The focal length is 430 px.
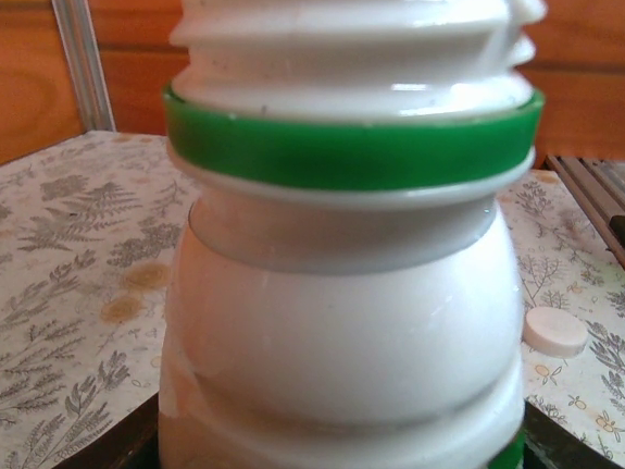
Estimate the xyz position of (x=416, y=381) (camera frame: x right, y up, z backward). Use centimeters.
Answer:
(1.5, -2.1, -5.9)

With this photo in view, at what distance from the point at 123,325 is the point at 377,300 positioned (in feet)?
0.894

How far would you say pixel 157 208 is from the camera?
17.69 inches

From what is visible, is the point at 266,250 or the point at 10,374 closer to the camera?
the point at 266,250

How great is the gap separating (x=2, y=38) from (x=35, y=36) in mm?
53

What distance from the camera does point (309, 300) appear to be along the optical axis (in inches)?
2.38

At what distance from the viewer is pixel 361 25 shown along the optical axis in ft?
0.192

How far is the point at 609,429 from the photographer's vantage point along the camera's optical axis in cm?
21.8

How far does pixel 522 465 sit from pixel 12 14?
773 mm

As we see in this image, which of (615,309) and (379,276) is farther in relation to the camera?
(615,309)

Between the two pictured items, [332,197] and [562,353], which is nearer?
[332,197]

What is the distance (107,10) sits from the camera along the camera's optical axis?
664 mm

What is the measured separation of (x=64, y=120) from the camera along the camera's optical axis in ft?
2.310

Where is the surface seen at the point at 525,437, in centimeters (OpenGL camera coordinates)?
(3.6, -3.4, -6.9)

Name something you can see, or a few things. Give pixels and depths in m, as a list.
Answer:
- white cap (554, 332): 0.272 m

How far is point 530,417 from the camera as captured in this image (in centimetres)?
7.3

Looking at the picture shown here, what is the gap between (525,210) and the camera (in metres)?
0.451

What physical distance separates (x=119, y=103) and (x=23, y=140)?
0.162 m
